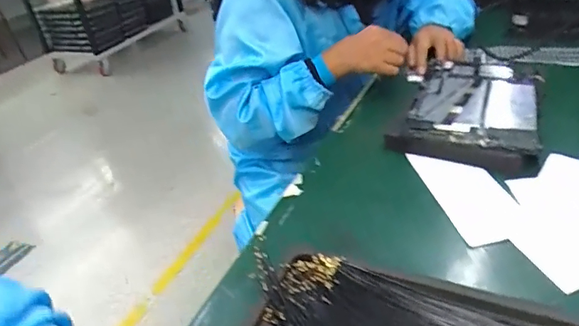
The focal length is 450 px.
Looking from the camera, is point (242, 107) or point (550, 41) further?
point (550, 41)

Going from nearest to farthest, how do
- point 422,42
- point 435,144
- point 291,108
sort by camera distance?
point 435,144
point 291,108
point 422,42

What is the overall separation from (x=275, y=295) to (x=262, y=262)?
0.110 feet

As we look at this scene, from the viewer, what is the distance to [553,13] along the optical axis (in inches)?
31.26

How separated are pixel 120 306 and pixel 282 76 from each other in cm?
108.5

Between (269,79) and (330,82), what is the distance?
94mm

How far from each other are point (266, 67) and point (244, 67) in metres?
0.034

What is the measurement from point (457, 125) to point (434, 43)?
22.3cm

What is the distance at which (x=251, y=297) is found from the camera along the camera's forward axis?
1.243 feet

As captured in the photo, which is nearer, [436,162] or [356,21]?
[436,162]

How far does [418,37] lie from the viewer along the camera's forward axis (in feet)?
2.553

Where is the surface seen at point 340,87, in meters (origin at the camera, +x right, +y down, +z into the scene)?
(0.079, -0.118, 0.705)

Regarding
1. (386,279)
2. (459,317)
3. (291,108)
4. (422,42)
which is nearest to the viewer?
(459,317)

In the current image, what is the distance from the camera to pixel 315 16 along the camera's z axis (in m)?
0.723

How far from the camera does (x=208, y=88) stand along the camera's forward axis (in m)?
0.712

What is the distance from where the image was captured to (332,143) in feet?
1.948

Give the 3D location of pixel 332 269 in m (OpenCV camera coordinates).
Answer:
(0.036, 0.089, 0.378)

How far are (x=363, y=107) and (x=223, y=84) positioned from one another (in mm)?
213

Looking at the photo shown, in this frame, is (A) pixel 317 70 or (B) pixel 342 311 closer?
(B) pixel 342 311

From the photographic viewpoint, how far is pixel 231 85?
2.214ft

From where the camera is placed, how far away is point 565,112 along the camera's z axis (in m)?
0.823

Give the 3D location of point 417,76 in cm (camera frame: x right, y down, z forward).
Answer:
(20.8, -14.0, 73.6)

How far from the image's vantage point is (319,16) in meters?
0.718
